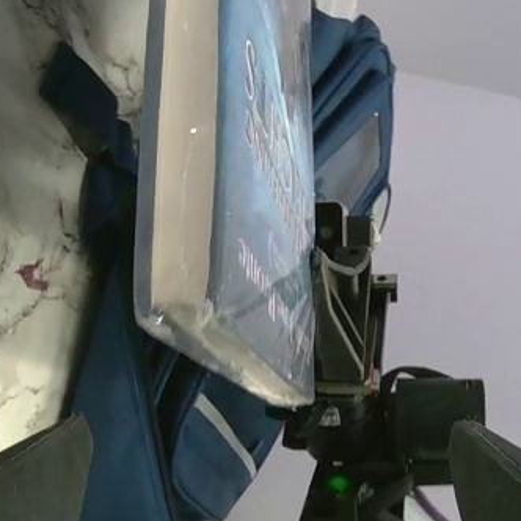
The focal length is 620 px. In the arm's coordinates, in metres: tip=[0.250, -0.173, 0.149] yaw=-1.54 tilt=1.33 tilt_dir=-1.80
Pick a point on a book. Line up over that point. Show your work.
Book: at (225, 185)
Spot straight below the gripper: left of the picture
Error right in the picture ≈ 0.039 m
Error up in the picture ≈ 0.039 m
Picture right, in the arm's axes = (cos(yaw), sin(yaw)) = (cos(-1.54), sin(-1.54)) = (0.031, -1.000)
Picture up, in the arm's axes = (-sin(yaw), cos(yaw)) = (1.000, 0.031)
Move = error right × picture right + error up × picture up = 0.039 × (0.031, -1.000) + 0.039 × (1.000, 0.031) = (0.040, -0.038) m
New position = tip + move = (0.250, -0.173) + (0.040, -0.038) = (0.290, -0.211) m
Distance to move = √(0.040² + (-0.038)²) = 0.055 m
Lined up before moving (within 0.02 m)? 0.055 ≥ 0.02, so no
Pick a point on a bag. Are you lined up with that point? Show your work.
Bag: at (184, 440)
Spot straight below the gripper: left of the picture
Error right in the picture ≈ 0.049 m
Error up in the picture ≈ -0.212 m
Picture right, in the arm's axes = (cos(yaw), sin(yaw)) = (cos(-1.54), sin(-1.54)) = (0.031, -1.000)
Picture up, in the arm's axes = (-sin(yaw), cos(yaw)) = (1.000, 0.031)
Move = error right × picture right + error up × picture up = 0.049 × (0.031, -1.000) + (-0.212) × (1.000, 0.031) = (-0.210, -0.056) m
New position = tip + move = (0.250, -0.173) + (-0.210, -0.056) = (0.040, -0.229) m
Distance to move = √((-0.210)² + (-0.056)²) = 0.217 m
Lined up (within 0.02 m)? 0.217 ≥ 0.02, so no
